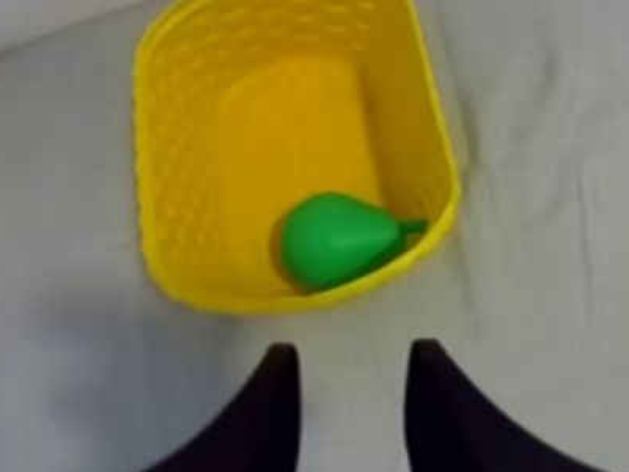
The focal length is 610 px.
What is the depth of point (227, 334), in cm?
45.3
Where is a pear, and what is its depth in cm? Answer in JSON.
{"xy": [342, 236], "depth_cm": 39.9}
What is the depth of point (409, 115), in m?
0.41
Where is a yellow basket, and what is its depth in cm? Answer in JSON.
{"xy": [286, 99], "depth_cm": 47.3}
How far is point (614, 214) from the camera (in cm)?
43.7
